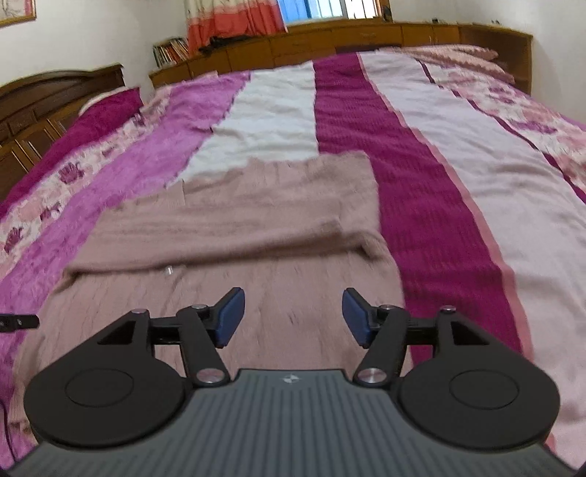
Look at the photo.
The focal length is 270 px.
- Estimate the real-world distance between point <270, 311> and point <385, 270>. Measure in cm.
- 10.1 centimeters
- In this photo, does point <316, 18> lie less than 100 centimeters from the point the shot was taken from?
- no
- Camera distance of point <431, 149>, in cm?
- 36.9 centimeters
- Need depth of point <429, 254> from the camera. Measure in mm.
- 228 millimeters
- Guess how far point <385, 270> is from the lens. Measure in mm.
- 217 millimeters
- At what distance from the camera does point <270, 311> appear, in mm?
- 215 millimeters
